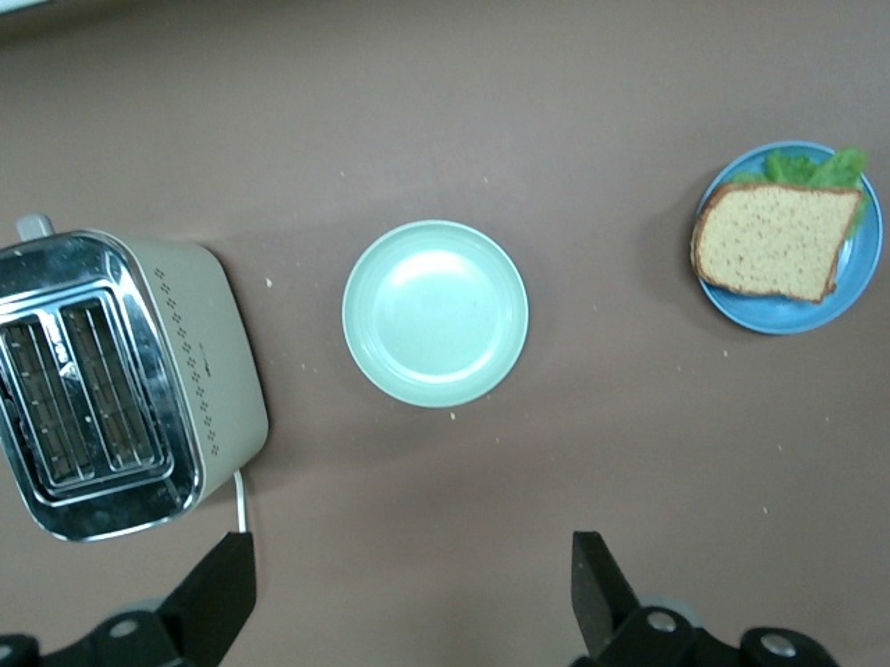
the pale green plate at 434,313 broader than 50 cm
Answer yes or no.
no
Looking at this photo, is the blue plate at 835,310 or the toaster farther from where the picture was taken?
the blue plate
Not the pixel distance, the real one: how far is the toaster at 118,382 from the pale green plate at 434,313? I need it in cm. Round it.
30 cm
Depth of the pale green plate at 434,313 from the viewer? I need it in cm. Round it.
59 cm
